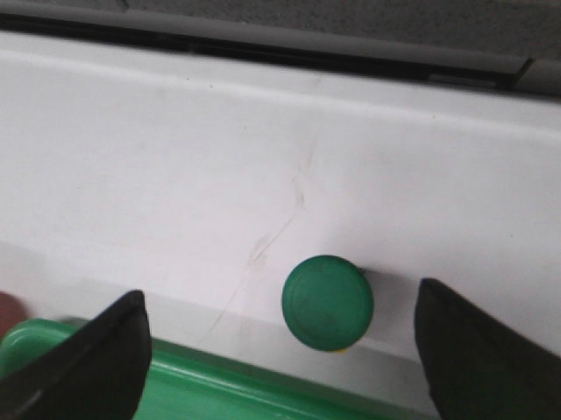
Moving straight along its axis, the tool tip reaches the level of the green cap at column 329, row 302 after 5 centimeters.
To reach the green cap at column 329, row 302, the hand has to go right.
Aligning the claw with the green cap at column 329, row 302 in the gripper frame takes 2 centimeters right and 3 centimeters down.
